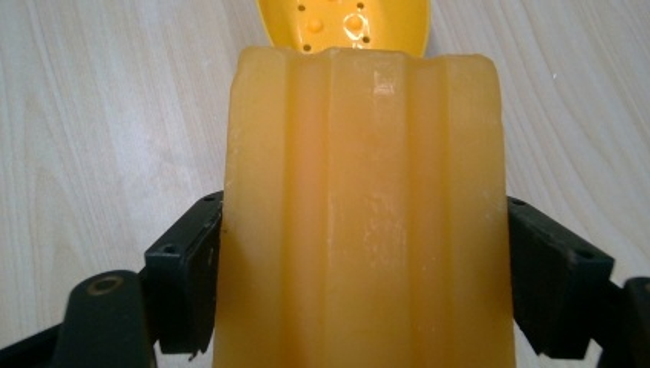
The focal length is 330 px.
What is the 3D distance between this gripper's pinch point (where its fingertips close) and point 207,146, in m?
0.108

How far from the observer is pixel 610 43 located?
0.213 m

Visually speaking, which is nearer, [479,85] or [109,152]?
[479,85]

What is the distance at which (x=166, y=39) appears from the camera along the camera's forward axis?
7.76 inches

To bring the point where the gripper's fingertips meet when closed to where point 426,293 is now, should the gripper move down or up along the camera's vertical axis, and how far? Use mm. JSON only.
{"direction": "down", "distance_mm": 18}

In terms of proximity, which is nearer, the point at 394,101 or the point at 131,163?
the point at 394,101

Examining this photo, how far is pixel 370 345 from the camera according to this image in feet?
0.232

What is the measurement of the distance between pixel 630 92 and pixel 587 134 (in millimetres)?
42

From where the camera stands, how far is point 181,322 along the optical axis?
0.214 feet

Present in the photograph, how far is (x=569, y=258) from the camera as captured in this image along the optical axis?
0.062 meters

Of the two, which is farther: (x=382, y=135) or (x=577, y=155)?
(x=577, y=155)

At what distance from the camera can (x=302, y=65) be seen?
8.1 cm

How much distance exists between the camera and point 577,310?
2.50 inches

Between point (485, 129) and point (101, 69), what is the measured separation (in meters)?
0.208

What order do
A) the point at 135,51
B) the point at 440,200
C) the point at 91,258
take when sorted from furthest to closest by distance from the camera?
1. the point at 135,51
2. the point at 91,258
3. the point at 440,200

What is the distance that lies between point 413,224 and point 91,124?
191 millimetres

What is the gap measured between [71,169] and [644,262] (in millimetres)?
327

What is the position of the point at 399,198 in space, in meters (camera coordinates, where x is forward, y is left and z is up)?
(0.075, -0.017, -0.003)

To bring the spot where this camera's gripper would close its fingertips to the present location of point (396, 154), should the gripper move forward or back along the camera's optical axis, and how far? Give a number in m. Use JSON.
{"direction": "back", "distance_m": 0.036}

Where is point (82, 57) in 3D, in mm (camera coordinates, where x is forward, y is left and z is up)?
(192, 141, 73)

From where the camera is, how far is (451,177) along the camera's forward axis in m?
0.076

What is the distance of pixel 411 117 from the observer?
0.258 feet

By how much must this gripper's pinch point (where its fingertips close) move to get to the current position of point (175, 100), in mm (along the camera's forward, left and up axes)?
(78, 94, 54)

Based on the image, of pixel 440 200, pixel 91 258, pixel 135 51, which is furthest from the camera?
pixel 135 51

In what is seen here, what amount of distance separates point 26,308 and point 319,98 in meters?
0.192

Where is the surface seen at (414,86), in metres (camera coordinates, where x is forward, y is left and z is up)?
(0.080, -0.022, 0.023)

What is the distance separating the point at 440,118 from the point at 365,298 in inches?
1.76
